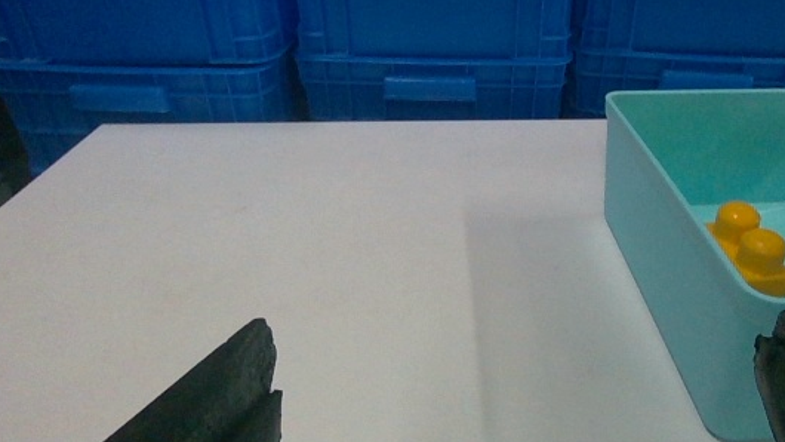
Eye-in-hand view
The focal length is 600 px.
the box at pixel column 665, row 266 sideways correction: Right 4 in
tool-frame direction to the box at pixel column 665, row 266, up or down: Down
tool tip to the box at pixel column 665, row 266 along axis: 8 in
